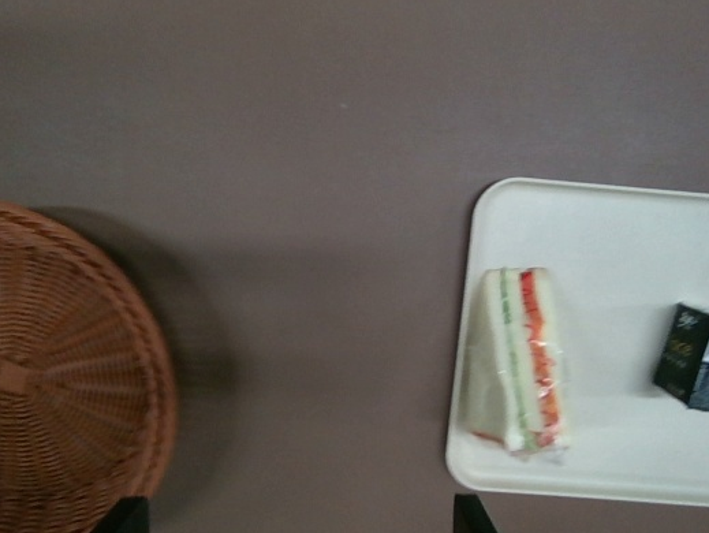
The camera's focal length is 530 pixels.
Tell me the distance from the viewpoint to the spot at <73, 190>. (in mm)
442 mm
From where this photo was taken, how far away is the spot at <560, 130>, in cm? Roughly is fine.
42 cm
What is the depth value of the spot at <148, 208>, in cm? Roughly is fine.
44 cm
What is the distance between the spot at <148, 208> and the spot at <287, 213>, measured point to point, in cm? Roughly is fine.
11 cm
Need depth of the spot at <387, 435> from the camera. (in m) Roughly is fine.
0.46 m
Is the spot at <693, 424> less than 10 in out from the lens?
no
